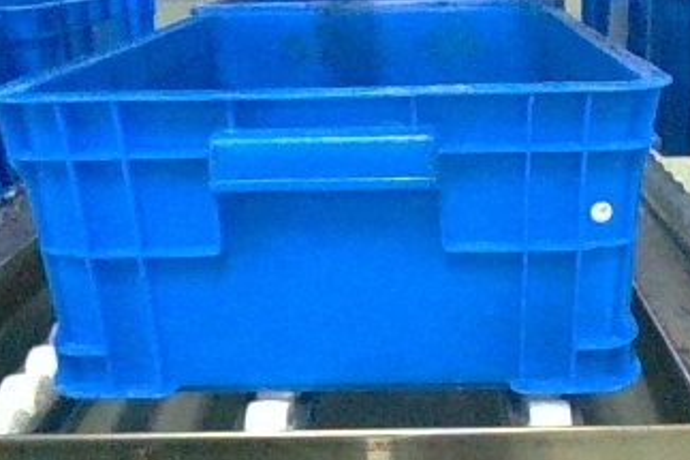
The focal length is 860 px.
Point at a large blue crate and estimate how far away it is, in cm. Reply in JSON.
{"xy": [387, 195], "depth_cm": 40.5}
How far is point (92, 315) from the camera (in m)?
0.436
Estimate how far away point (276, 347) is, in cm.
44.3
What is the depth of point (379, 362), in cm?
44.7
